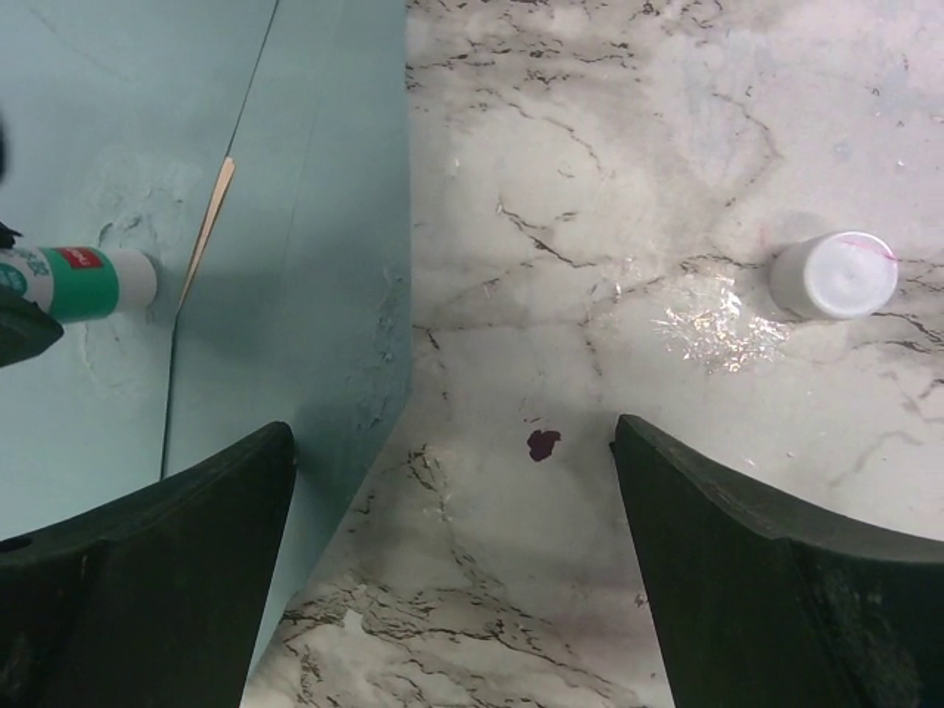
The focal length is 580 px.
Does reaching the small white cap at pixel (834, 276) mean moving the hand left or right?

Right

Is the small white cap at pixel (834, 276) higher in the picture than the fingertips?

Yes

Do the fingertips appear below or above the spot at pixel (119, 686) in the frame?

Above

